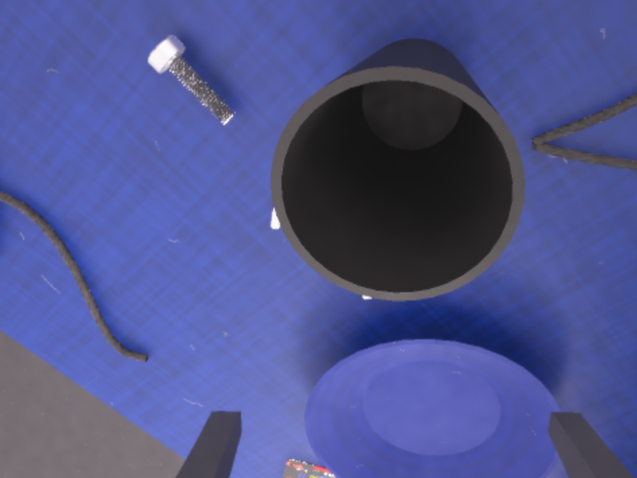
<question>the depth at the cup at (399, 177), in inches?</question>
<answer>The depth is 8.2 in.</answer>
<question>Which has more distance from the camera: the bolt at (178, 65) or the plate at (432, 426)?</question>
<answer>The farther one is the plate.</answer>
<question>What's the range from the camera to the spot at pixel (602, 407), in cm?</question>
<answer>It's about 28.0 cm away.</answer>
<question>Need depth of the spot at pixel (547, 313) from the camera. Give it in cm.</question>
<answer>I'd estimate 25.7 cm.</answer>
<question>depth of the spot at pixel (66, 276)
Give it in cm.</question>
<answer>30.8 cm, roughly.</answer>
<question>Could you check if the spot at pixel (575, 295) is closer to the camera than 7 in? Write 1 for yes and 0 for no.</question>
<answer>0</answer>
